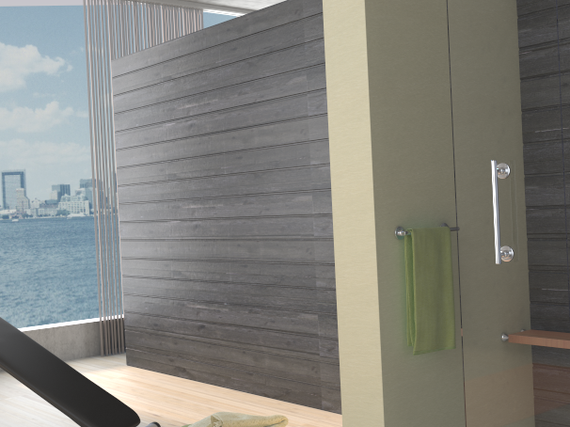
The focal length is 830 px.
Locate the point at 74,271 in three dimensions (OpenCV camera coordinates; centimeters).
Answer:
(-870, 239, 3408)

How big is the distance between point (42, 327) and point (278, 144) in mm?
2612

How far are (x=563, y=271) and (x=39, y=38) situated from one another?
3413 cm

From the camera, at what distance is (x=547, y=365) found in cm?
237

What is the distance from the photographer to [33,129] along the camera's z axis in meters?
33.8

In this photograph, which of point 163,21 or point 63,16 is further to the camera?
point 63,16

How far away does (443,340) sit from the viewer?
115 inches

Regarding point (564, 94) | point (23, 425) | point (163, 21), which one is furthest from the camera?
point (163, 21)

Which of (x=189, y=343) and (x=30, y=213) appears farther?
(x=30, y=213)

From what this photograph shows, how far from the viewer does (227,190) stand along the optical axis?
485cm

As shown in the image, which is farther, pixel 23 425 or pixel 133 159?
pixel 133 159

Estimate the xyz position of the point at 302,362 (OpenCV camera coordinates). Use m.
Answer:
(0.09, 0.79, 4.42)

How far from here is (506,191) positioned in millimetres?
2450

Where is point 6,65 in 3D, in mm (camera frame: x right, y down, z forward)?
(-11380, -6048, 33548)

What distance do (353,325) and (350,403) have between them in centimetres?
28

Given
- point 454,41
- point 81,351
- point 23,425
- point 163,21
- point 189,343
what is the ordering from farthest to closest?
point 163,21, point 81,351, point 189,343, point 23,425, point 454,41

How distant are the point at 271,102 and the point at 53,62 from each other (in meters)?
31.4

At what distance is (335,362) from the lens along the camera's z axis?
423cm

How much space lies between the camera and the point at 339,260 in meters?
2.94

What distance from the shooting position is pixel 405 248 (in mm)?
2857

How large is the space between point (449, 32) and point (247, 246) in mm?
2383

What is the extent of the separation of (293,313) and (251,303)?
0.36 metres

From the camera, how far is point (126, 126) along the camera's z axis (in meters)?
5.68
